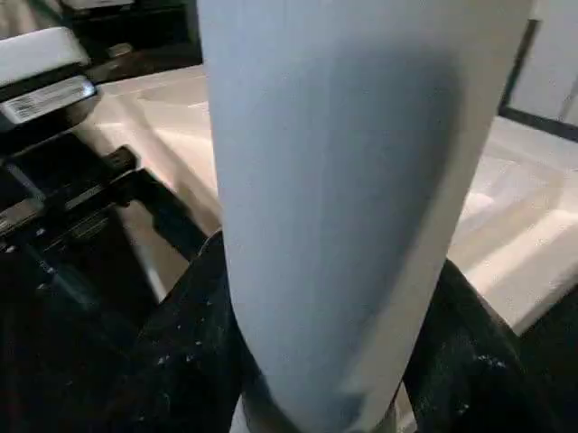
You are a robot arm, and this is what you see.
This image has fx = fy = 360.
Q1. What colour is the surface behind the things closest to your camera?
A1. Pale cream or off-white

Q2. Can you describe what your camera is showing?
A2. A smooth, pale, tapered object fills the middle of the view between dark gripper-like parts, with a blurry cream-coloured structure and black equipment behind it.

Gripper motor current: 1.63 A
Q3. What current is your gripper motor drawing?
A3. 1.63 A

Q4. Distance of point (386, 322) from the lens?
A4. It's 6 cm away.

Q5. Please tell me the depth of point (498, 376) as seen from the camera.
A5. The depth is 6 cm.

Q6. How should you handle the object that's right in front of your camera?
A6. Hold it firmly but gently around its smooth sides so that it doesn't slip or get crushed.

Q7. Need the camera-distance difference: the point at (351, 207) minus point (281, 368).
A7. Depth difference is -2 cm.

